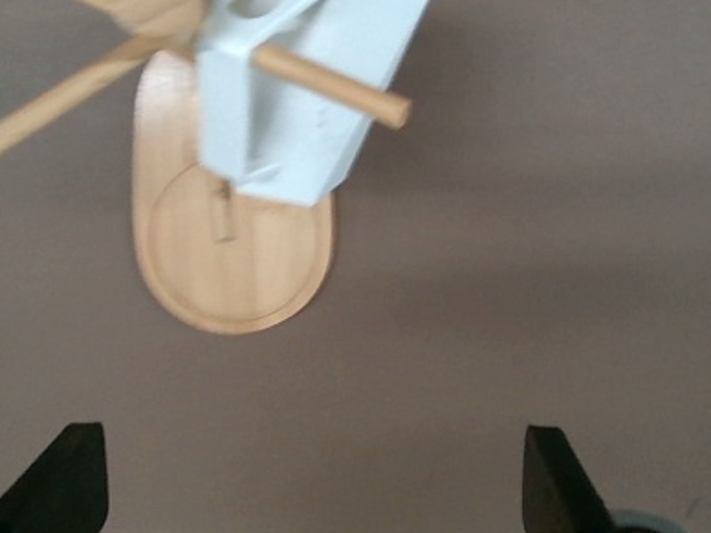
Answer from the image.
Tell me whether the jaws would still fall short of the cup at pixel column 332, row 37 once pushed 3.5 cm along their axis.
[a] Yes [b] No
[a] Yes

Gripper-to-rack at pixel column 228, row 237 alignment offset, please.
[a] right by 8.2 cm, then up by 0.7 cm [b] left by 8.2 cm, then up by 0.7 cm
[b] left by 8.2 cm, then up by 0.7 cm

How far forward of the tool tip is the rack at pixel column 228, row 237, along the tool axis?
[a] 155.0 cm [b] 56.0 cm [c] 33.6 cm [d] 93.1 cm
[c] 33.6 cm

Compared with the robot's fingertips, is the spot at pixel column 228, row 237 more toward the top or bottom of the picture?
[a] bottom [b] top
[b] top

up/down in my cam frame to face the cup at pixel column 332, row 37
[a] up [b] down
[a] up

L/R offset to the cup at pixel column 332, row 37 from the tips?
right by 0.1 cm

